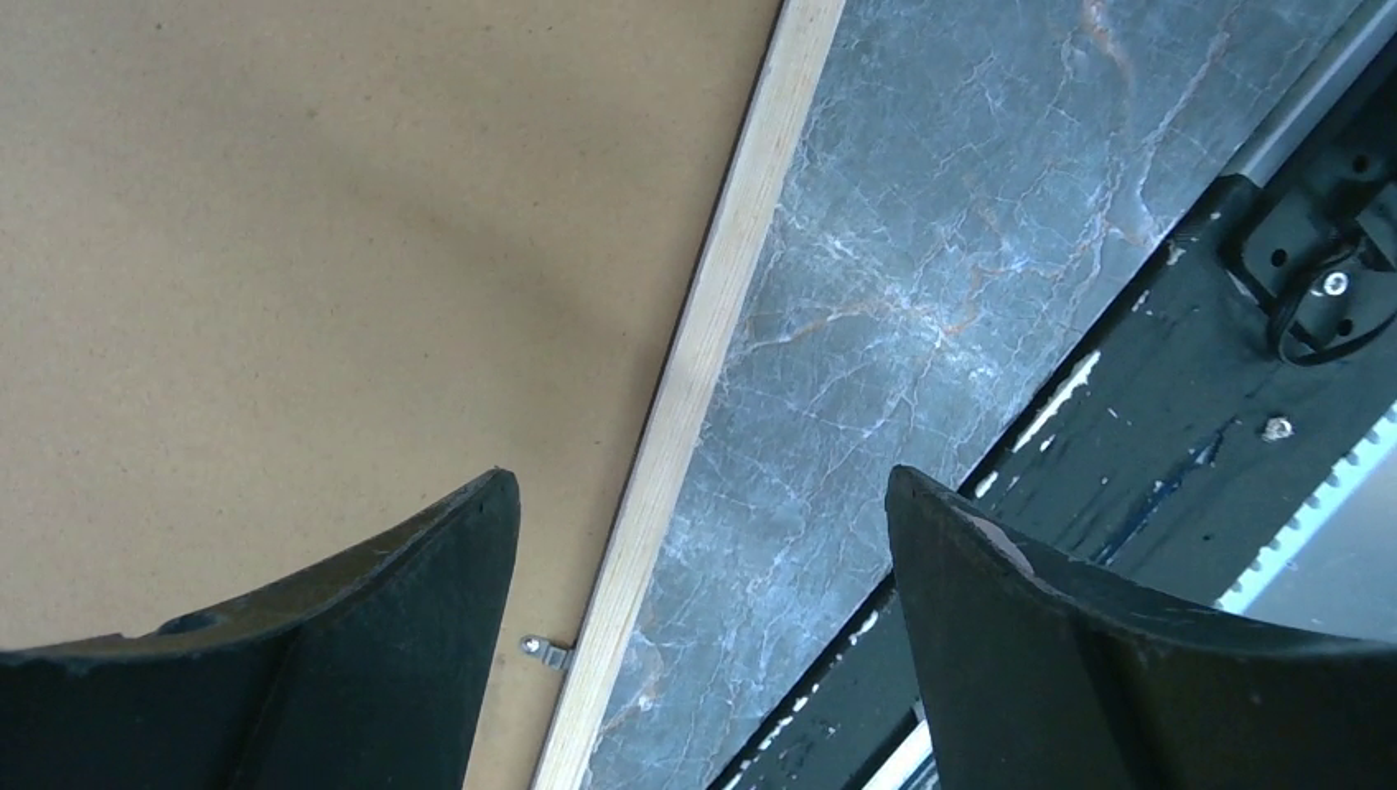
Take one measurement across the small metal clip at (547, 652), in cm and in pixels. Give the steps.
Real size: about 1.9 cm
Edge pixels: (521, 643), (572, 662)
Size in pixels = sqrt((572 - 521)^2 + (662 - 643)^2) = 54 px
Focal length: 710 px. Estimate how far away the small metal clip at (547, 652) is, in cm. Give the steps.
Distance = focal length * real size / size in pixels = 710 * 1.9 / 54 = 25.0 cm
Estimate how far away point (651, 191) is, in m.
0.222
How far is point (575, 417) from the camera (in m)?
0.235
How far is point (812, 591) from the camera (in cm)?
26.0
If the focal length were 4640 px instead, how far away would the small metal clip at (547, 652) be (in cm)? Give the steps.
Distance = focal length * real size / size in pixels = 4640 * 1.9 / 54 = 163.3 cm
